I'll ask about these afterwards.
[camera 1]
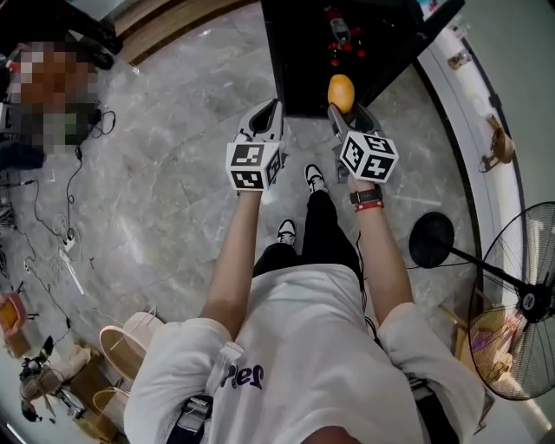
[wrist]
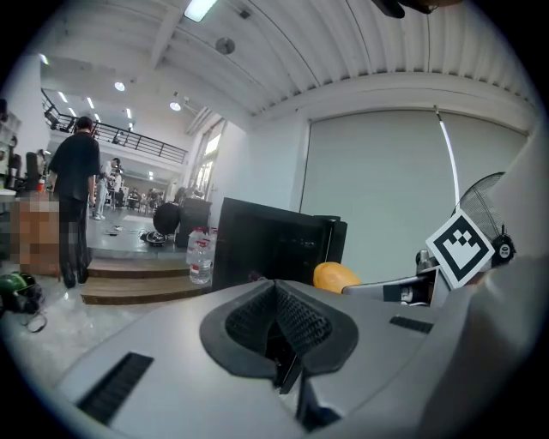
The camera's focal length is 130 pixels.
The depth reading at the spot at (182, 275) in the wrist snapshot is 142.9 cm.
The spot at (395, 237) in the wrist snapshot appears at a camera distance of 104.2 cm.
